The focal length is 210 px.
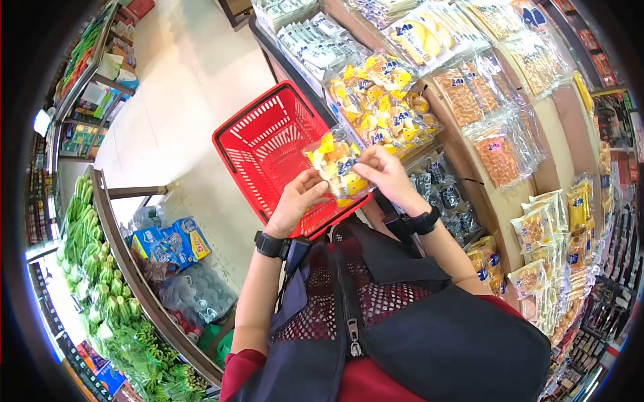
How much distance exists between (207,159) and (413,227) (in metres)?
1.488

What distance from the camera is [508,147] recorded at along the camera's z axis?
337 millimetres

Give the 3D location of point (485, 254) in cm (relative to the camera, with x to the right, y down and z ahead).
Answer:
(44.0, 13.5, 49.2)

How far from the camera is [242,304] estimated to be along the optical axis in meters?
0.310

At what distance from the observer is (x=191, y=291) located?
3.276 ft

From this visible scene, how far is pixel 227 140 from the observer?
619 mm

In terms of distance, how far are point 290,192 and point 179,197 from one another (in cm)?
157.7

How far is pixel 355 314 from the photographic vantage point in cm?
18.5

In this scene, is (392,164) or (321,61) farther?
(321,61)

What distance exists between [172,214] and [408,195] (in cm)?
186.6

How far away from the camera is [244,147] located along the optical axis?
736 millimetres

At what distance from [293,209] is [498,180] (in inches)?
18.45

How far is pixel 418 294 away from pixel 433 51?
458mm

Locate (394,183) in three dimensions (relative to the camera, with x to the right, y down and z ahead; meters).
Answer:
(0.091, -0.043, 0.327)

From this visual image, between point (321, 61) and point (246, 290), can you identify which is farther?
point (321, 61)

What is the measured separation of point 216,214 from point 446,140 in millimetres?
1502

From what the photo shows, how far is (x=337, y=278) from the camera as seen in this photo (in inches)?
10.90

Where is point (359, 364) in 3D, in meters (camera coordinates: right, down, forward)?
(0.017, 0.132, 0.138)

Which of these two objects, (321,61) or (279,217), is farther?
(321,61)

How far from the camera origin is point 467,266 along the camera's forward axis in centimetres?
30.6

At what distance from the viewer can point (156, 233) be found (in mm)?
880
